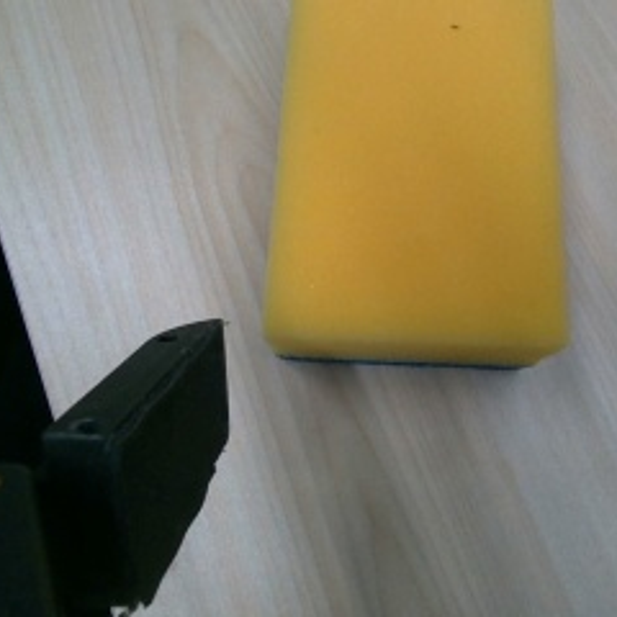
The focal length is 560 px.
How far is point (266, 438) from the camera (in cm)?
15.0
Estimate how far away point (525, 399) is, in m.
0.16
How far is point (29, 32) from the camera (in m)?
0.17
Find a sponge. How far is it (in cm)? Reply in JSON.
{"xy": [417, 255], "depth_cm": 12.8}
